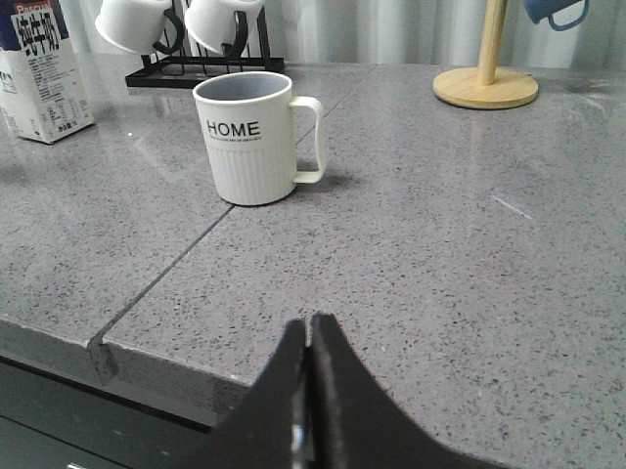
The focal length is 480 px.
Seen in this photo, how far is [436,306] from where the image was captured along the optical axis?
30.6 cm

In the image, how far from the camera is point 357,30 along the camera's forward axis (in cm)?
79.1

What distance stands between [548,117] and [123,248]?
464mm

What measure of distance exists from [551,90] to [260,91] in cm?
39.6

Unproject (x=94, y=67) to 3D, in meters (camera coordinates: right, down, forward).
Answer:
(-0.387, -0.279, 0.872)

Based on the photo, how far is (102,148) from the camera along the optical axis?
56.1cm

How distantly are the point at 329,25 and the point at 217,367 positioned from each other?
0.665m

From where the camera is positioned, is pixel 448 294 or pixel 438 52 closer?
pixel 448 294

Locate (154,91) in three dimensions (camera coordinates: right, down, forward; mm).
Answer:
(-236, -200, 733)

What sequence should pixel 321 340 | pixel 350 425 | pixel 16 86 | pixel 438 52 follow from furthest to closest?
pixel 438 52 > pixel 16 86 > pixel 321 340 > pixel 350 425

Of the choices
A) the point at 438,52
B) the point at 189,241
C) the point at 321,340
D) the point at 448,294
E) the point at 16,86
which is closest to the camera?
the point at 321,340

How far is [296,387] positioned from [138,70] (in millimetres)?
804

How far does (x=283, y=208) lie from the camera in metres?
0.421

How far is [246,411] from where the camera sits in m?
0.074

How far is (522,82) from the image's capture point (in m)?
0.609

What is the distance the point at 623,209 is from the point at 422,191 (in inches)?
6.09

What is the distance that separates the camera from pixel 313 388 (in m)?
0.092

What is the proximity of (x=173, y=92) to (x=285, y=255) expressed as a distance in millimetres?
459

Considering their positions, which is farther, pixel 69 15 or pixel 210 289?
pixel 69 15

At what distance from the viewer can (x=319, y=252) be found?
362 mm

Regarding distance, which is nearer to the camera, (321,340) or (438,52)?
(321,340)

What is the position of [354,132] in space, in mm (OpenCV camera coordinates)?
(51, -104, 550)

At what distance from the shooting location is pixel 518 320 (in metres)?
0.291
